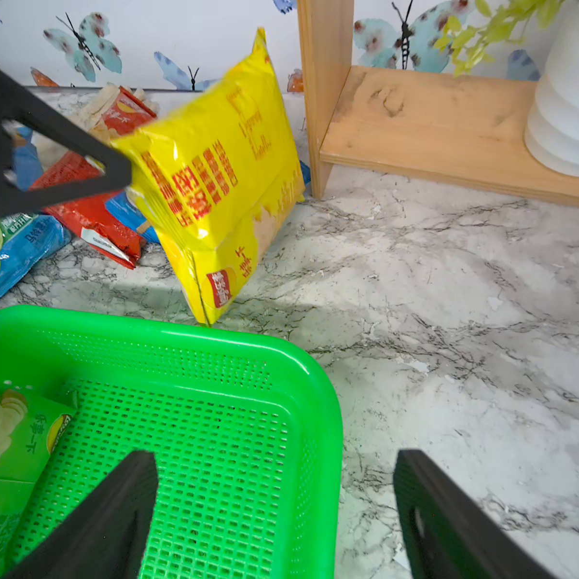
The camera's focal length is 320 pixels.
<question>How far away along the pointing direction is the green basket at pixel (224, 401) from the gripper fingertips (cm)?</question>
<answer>19.4</answer>
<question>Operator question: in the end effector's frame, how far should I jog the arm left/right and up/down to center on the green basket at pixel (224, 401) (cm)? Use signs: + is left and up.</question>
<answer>4.7, -16.6</answer>
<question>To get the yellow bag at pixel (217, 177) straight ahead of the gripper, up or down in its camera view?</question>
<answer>up</answer>
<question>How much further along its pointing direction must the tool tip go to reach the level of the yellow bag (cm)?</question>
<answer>17.6</answer>
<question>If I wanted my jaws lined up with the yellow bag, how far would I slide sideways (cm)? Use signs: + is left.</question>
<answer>3.7</answer>
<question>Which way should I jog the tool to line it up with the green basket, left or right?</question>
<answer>left</answer>
